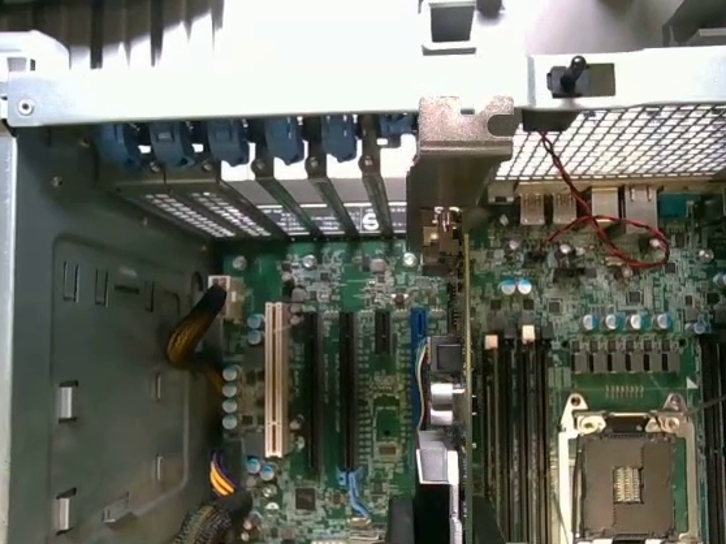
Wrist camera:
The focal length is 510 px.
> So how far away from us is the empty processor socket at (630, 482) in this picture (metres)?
0.286
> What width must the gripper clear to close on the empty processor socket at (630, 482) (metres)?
0.050
